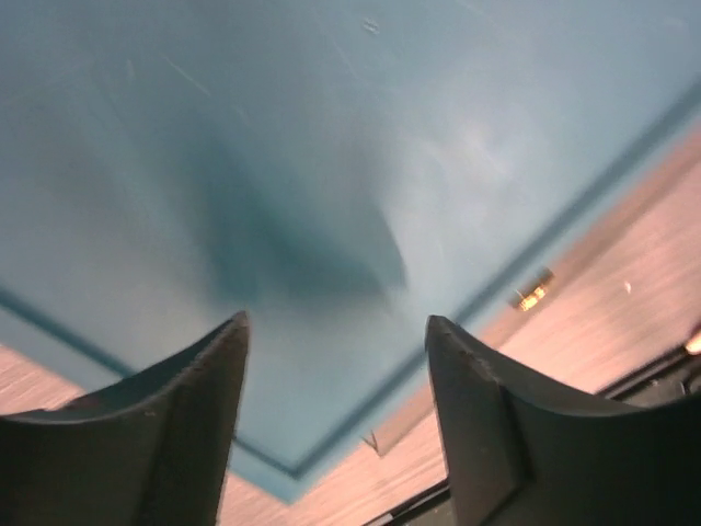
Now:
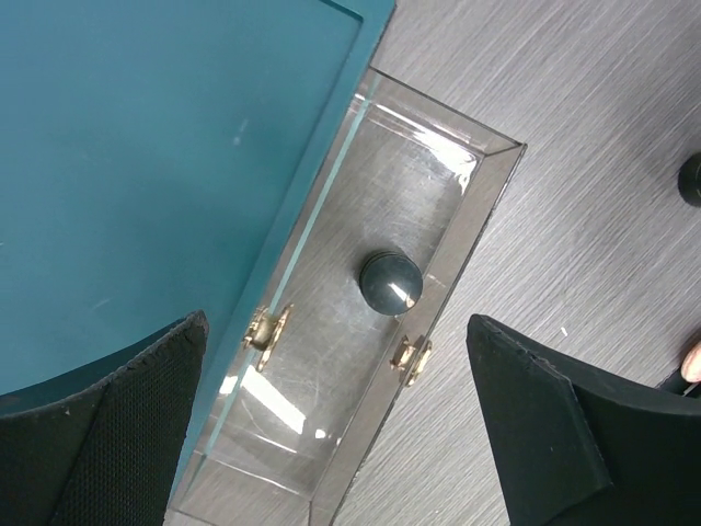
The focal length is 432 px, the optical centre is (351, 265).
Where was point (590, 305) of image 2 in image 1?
[655, 269]
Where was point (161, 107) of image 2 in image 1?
out of view
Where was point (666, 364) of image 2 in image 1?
[683, 333]
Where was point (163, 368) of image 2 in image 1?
on the gripper
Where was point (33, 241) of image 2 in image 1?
[387, 15]
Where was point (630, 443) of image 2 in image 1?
on the gripper
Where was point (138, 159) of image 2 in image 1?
out of view
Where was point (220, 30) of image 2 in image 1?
out of view
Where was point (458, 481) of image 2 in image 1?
hidden
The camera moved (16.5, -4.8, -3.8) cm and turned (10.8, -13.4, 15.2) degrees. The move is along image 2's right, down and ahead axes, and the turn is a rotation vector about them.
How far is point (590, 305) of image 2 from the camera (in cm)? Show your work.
Same point in image 1: (655, 269)
Lens distortion: small
Corrected for the turn = (655, 269) rotated by (-10.8, 13.4, -15.2) degrees = (839, 246)
Parallax in x = 839 − 590 = 249 px
Pixels from centre = 839 − 351 = 488 px
Depth = (focal length × move right − pixels from centre × move ahead) / parallax = (432 × 16.5 − 488 × (-3.8)) / 249 = (7128 − (-1854.4)) / 249 = 8982.4 / 249 = 36.1 cm
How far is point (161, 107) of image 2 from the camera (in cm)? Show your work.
Same point in image 1: out of view, so can't triangulate
Depth ≈ 17.8 cm
